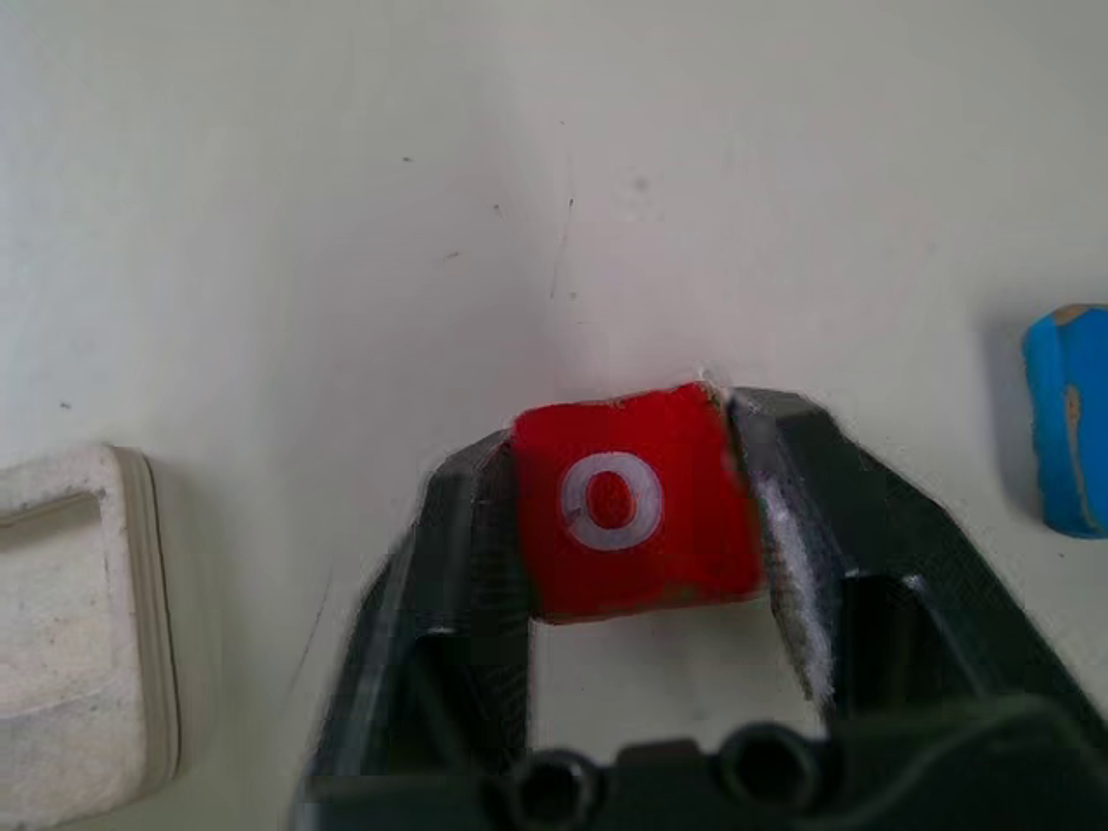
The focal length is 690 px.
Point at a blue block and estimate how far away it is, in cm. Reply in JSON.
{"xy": [1065, 416], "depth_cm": 10.5}
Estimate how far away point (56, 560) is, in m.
0.112
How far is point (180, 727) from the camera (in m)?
0.111
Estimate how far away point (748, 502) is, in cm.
9.7
